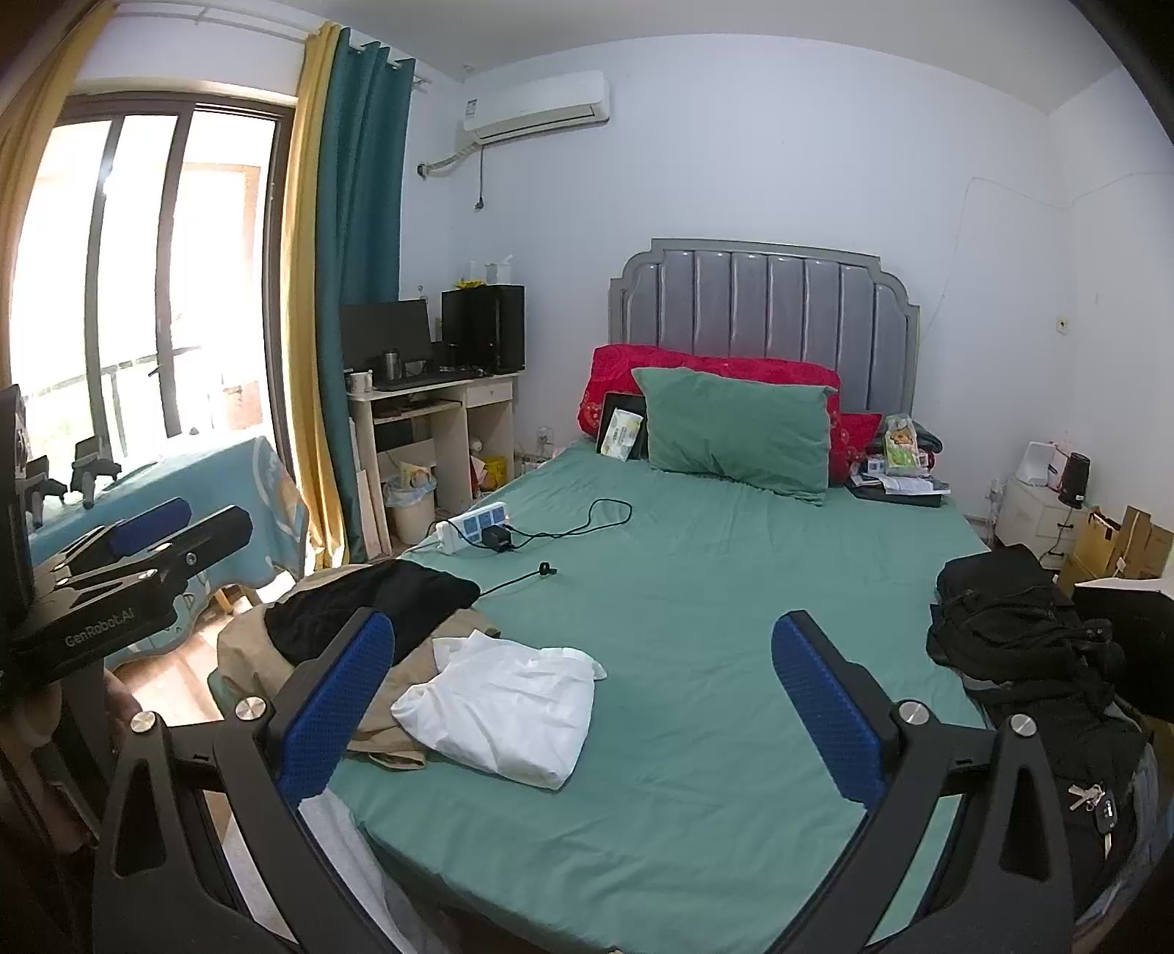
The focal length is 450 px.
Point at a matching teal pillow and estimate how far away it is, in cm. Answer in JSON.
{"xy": [748, 432], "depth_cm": 133.9}
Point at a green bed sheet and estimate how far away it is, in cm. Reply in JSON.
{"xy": [698, 820], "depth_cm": 38.2}
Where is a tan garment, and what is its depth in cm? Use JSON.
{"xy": [250, 660], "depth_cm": 44.3}
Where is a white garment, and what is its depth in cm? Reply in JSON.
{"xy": [507, 707], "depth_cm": 49.6}
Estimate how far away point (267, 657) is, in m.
0.457
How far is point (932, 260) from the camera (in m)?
1.394
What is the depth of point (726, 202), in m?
1.686
